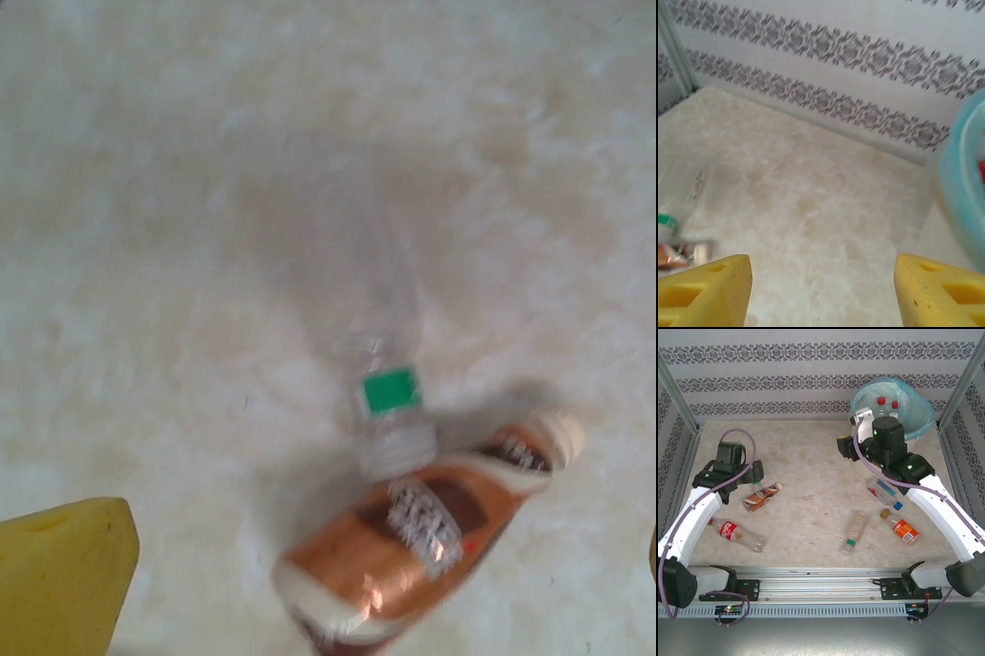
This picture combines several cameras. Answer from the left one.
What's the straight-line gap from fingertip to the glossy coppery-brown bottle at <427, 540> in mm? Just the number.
143
